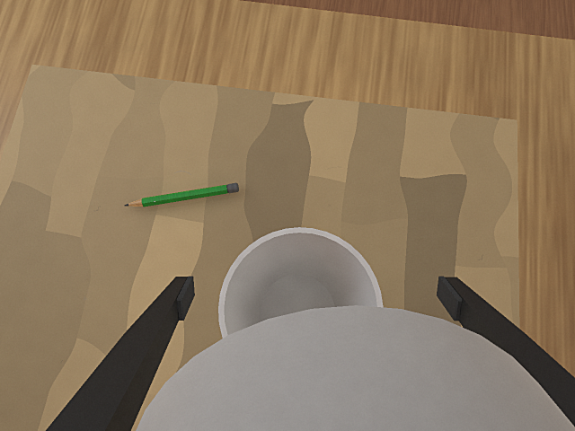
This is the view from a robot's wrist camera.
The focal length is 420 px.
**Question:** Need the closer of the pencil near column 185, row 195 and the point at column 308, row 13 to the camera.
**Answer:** pencil near column 185, row 195

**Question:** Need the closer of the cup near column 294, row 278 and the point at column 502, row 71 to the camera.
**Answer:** cup near column 294, row 278

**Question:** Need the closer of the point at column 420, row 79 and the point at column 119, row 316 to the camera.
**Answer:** point at column 119, row 316

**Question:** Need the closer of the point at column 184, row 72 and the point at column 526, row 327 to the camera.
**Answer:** point at column 526, row 327

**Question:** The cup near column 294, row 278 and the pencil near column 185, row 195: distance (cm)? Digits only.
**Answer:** 10.5

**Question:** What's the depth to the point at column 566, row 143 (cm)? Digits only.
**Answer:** 33.7

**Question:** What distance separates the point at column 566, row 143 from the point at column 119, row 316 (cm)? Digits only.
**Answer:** 37.4

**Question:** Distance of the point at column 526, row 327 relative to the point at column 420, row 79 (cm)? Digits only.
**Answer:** 21.2

